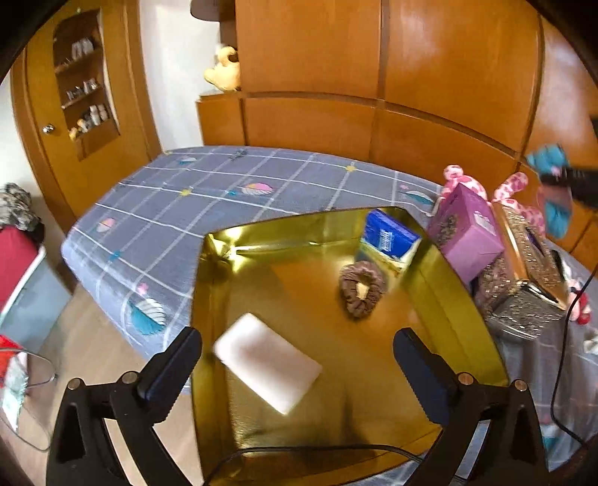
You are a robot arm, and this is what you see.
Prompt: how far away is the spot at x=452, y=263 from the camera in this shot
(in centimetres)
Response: 23.8 cm

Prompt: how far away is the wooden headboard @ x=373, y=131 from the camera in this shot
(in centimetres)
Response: 48.1 cm

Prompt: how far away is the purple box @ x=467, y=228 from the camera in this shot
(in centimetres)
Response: 20.4 cm

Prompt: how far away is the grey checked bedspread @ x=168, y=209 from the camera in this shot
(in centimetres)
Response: 41.6 cm

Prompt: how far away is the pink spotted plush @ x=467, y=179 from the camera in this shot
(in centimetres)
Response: 28.6 cm

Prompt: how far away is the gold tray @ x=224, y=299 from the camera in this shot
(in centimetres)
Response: 27.0 cm

